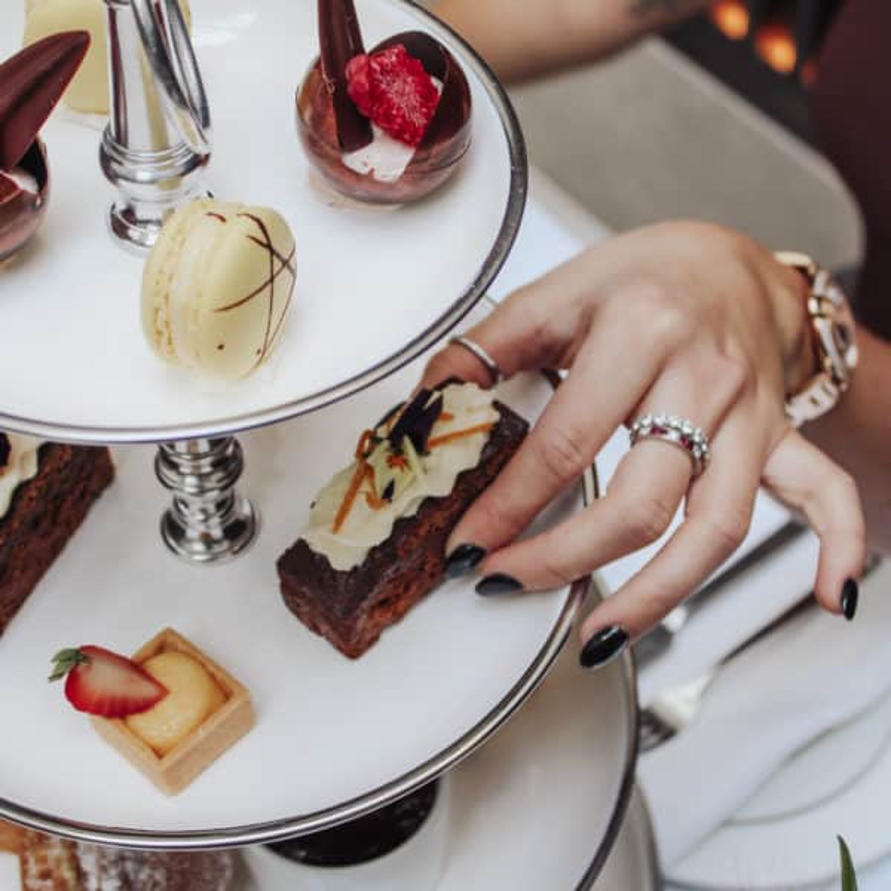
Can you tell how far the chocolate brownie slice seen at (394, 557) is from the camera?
48.2 centimetres.
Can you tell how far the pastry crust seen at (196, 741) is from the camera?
45.0 centimetres.
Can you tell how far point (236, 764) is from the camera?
45.9 centimetres.
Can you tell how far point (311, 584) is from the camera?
47.8 centimetres.
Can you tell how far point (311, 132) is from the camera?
42.2 centimetres.
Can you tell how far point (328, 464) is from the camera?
52.6 centimetres.
